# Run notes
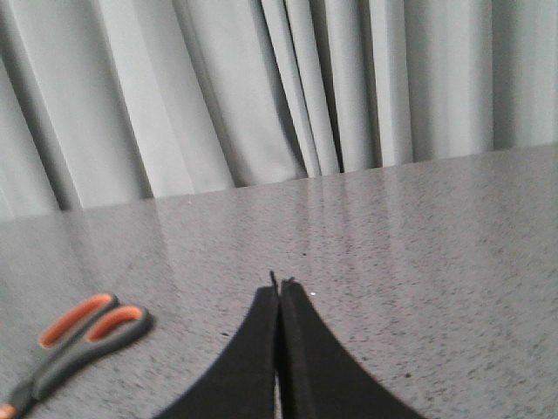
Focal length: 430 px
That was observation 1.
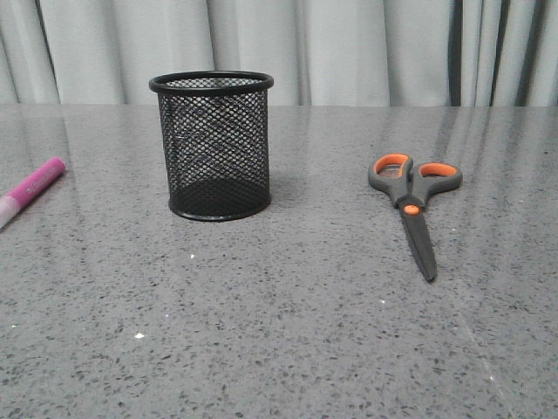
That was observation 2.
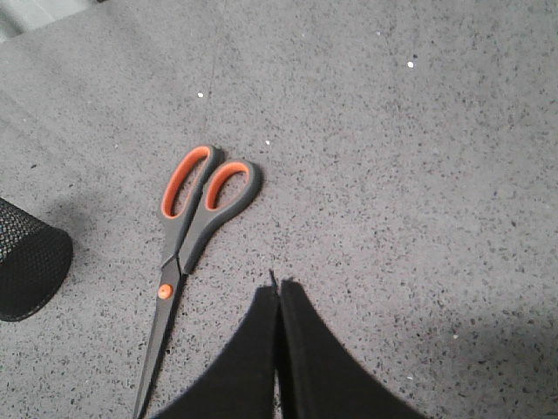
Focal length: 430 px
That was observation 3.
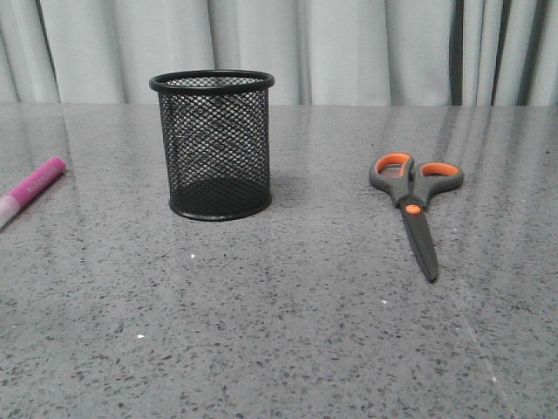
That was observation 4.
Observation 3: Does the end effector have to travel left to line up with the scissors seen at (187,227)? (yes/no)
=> yes
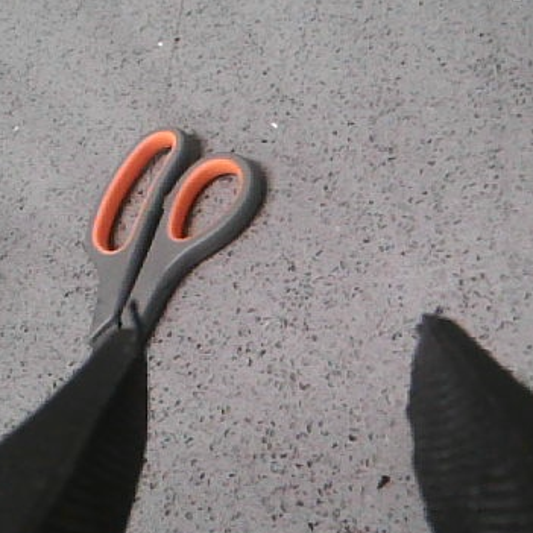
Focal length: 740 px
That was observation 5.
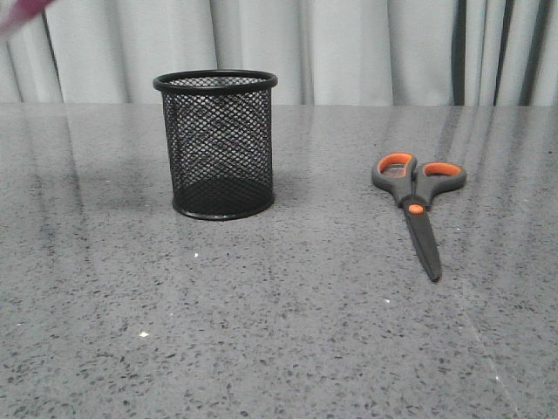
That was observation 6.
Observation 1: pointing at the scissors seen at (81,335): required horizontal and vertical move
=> 14.5 cm left / 13.2 cm down
